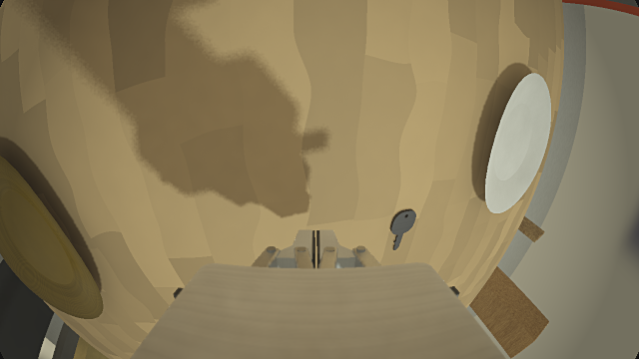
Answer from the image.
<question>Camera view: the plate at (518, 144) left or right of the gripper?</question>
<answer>right</answer>
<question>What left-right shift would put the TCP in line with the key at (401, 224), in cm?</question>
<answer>7.7 cm right</answer>
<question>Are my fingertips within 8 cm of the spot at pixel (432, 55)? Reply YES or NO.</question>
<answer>NO</answer>
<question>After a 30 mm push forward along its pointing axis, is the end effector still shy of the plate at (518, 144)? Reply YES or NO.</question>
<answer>YES</answer>
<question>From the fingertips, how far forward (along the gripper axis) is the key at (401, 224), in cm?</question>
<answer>around 5.1 cm</answer>
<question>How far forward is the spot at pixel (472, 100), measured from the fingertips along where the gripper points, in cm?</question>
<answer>around 3.6 cm</answer>
